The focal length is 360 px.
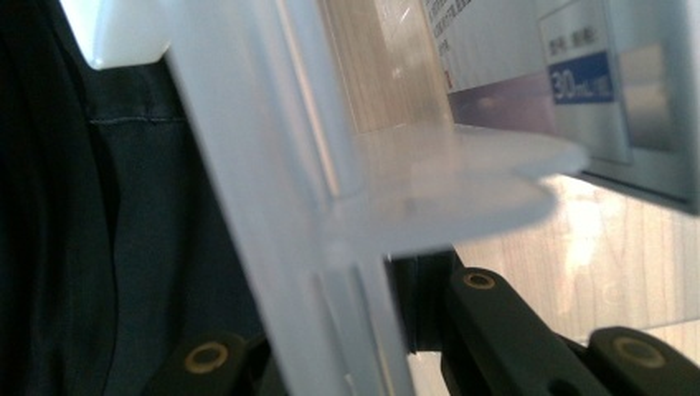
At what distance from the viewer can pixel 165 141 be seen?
0.181m

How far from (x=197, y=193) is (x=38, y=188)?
2.61 inches

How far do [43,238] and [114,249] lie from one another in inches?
1.17

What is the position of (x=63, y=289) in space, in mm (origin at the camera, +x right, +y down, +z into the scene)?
(-145, 47, 180)

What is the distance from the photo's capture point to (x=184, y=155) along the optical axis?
0.604 ft

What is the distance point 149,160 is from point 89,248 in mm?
54

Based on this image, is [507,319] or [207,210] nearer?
[507,319]

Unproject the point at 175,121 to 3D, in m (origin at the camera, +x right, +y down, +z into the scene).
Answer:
(-0.087, -0.038, 0.179)

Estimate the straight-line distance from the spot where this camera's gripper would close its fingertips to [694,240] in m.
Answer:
0.142

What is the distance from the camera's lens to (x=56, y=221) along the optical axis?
0.560 ft

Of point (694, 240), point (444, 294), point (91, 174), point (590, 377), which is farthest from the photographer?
point (91, 174)

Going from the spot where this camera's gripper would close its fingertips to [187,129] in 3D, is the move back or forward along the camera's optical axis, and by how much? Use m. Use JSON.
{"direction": "forward", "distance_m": 0.067}

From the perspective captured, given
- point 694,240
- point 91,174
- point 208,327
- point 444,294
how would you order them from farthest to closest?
point 208,327 → point 91,174 → point 694,240 → point 444,294

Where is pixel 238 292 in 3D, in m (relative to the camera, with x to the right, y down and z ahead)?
(-0.062, 0.053, 0.201)

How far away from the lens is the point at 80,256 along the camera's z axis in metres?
0.180

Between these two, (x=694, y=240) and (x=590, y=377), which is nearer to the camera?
(x=590, y=377)

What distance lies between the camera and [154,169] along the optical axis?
0.183 m

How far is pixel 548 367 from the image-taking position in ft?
0.172

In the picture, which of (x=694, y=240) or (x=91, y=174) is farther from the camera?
(x=91, y=174)

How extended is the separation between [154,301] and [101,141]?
0.288 ft

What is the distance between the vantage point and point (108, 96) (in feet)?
0.568

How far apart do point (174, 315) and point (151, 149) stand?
0.299ft

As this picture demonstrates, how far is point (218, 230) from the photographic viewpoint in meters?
0.194

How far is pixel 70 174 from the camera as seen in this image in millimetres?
170

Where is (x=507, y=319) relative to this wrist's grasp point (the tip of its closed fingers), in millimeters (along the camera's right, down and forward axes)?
(19, 15, -50)

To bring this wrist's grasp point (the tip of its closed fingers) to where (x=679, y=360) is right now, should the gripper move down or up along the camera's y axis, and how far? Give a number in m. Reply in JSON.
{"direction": "down", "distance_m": 0.018}

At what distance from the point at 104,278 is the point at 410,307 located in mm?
178
